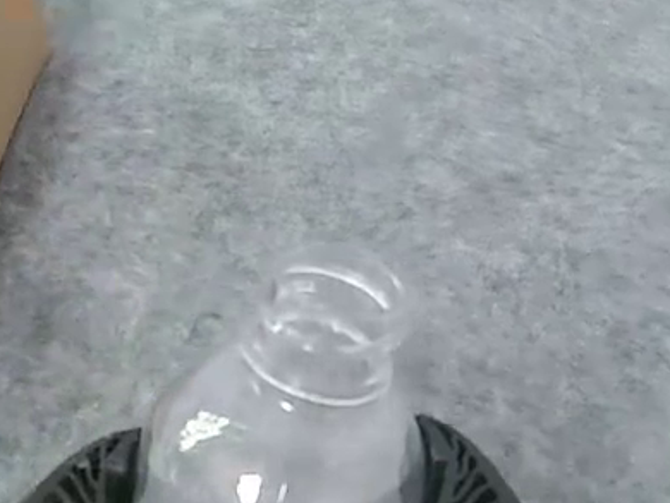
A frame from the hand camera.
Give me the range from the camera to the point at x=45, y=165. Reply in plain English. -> The camera sees the point at x=45, y=165 at a depth of 317 mm.
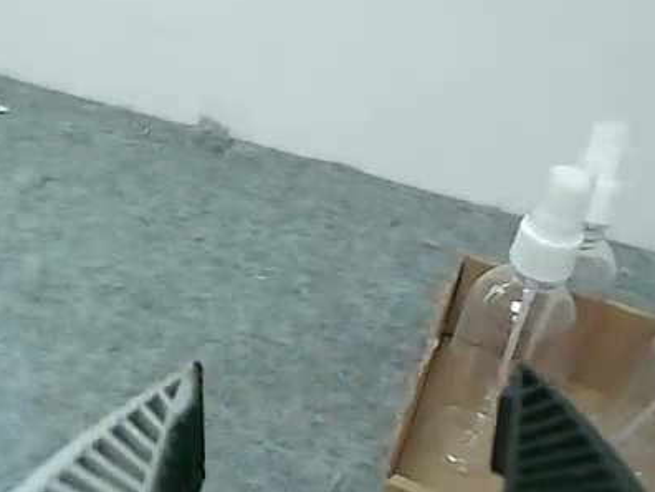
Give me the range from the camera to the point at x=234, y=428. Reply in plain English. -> The camera sees the point at x=234, y=428 at a depth of 338 mm.
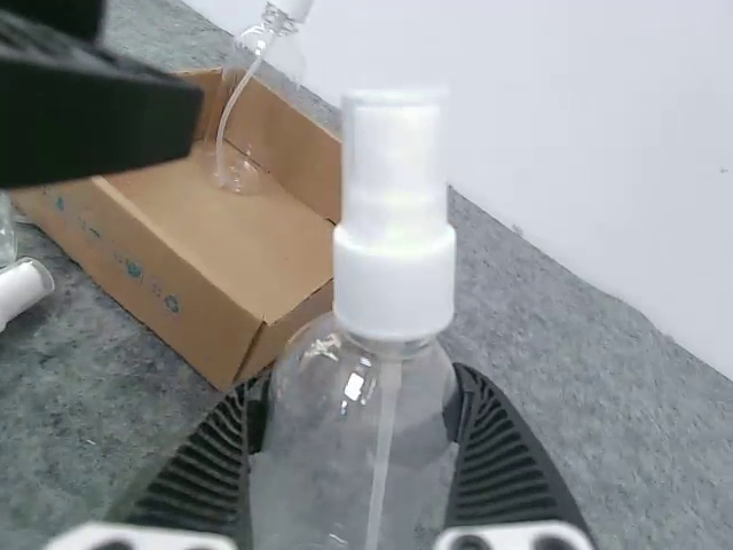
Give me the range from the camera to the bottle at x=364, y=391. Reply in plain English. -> The camera sees the bottle at x=364, y=391 at a depth of 106 mm.
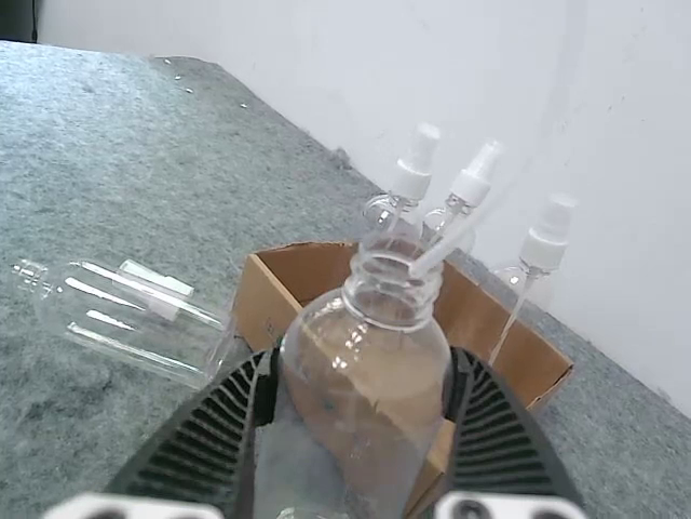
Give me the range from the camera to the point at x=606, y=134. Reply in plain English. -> The camera sees the point at x=606, y=134 at a depth of 424 mm.
